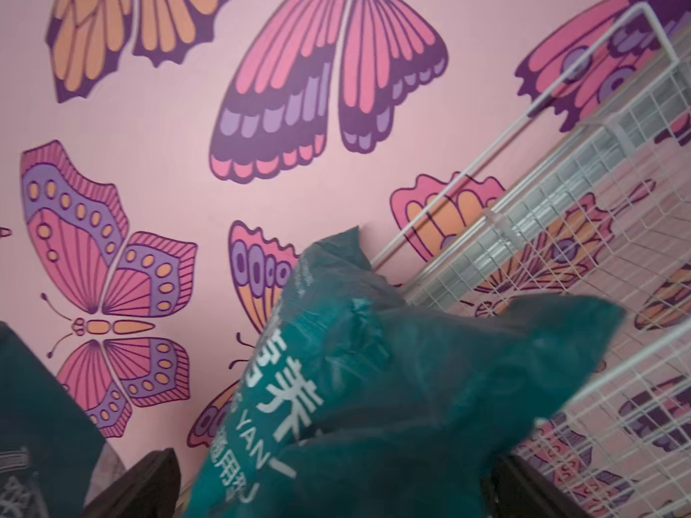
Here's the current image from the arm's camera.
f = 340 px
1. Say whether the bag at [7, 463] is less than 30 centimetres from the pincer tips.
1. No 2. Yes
2.
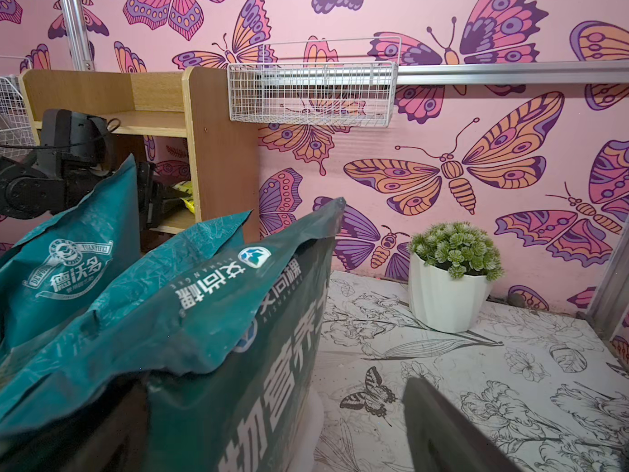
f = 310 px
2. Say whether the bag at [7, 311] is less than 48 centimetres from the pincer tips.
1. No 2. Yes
2.
